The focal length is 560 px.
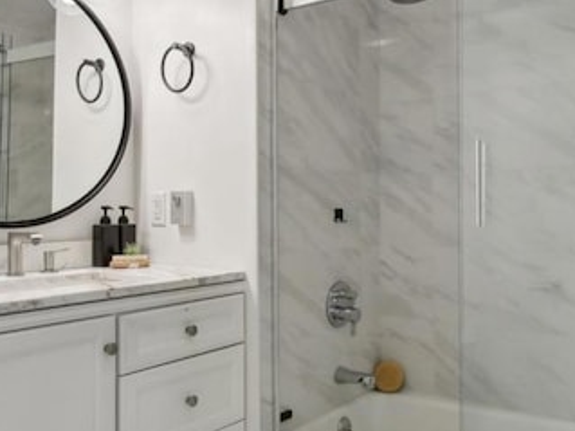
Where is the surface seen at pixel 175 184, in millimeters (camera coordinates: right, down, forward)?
(-413, -115, 2181)

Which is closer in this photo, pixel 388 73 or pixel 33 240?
pixel 33 240

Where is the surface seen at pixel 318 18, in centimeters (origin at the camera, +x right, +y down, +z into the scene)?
(12, -74, 212)

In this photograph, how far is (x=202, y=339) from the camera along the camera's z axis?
1.80m

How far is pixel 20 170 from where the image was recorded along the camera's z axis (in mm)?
2038

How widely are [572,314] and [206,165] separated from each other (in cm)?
143

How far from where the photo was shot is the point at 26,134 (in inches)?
80.9

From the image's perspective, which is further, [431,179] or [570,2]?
[431,179]

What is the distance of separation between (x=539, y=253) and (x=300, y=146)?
0.97 meters

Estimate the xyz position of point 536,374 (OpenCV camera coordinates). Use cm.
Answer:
(92, 59, 196)

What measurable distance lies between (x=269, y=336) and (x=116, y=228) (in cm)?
73

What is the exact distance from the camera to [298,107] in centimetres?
211

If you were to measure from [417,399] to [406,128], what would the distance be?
1.15 metres

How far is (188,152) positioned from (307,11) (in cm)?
68

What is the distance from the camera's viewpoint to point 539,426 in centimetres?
191

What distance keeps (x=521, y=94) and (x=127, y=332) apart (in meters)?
1.56

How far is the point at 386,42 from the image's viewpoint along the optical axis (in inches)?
93.2

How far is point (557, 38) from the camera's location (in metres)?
1.91

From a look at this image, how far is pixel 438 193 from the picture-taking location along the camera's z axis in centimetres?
231

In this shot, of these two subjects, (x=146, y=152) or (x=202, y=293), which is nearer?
(x=202, y=293)

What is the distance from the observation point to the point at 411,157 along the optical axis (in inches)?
94.5
